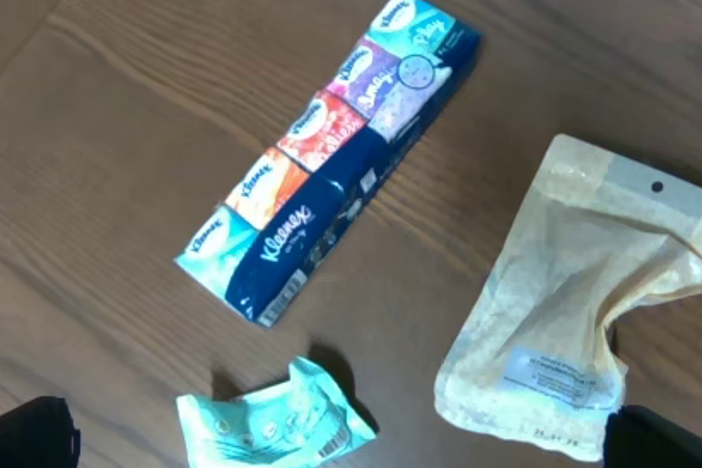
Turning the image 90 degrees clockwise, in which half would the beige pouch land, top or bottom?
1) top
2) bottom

2) bottom

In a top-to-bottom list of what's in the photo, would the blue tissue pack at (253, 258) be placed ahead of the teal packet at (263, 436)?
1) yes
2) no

1) yes

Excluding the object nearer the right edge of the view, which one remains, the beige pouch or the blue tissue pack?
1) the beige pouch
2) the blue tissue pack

2) the blue tissue pack

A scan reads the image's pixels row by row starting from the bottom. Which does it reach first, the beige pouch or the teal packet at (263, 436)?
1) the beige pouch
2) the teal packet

2) the teal packet

